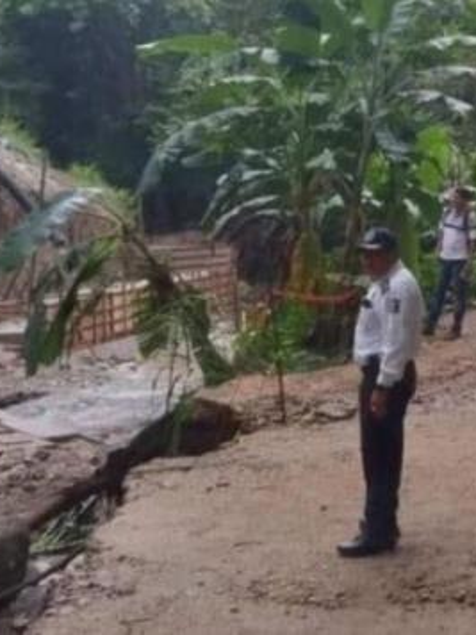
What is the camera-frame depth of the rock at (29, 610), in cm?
733.6
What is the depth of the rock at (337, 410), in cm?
1195.3
